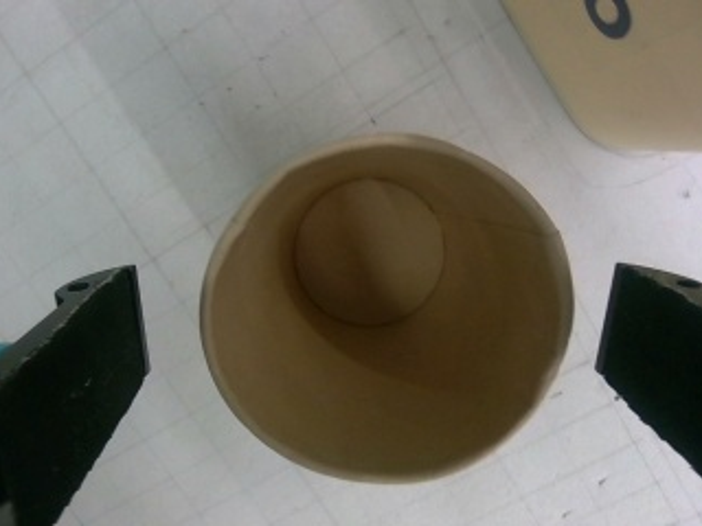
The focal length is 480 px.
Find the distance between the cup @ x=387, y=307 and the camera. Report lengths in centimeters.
Close to 17.1 cm.

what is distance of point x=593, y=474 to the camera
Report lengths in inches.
Its depth is about 7.4 in.

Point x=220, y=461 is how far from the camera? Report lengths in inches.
About 7.2 in.

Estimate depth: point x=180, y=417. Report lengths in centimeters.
Maybe 18.0 cm.

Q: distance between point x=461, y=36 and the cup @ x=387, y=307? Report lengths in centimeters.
About 9.4 cm apart.

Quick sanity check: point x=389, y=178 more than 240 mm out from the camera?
nope

